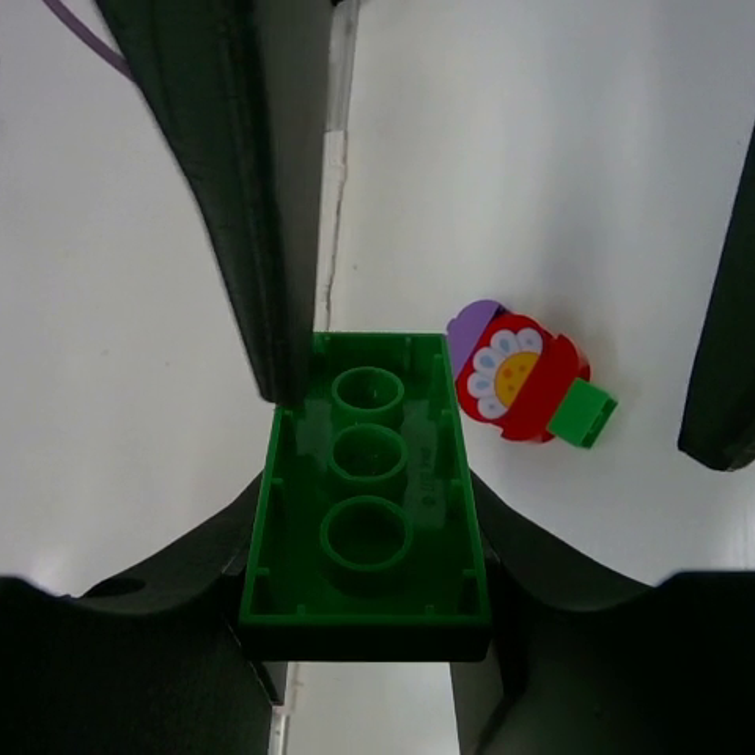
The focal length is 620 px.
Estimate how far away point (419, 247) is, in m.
0.411
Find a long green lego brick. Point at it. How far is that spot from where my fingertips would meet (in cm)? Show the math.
Where the fingertips would meet: pixel (366, 475), depth ≈ 14.9 cm
Long green lego brick: pixel (364, 559), depth ≈ 9.0 cm
Ahead = object depth − fingertip depth = 9.0 − 14.9 = -5.9 cm
Right of the fingertips ≈ 0.1 cm
Down from the fingertips ≈ 0.4 cm
Total distance = √(ahead² + right² + down²) = √((-5.9)² + 0.1² + 0.4²) = 5.9 cm
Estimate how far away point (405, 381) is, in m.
0.122
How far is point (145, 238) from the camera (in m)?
0.548
